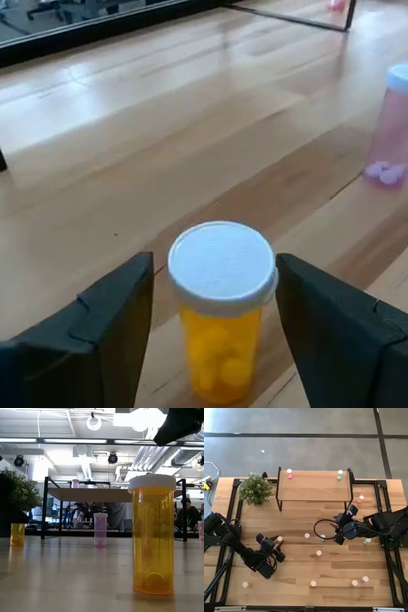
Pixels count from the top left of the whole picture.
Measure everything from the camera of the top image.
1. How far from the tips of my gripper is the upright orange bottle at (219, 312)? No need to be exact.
Around 29mm
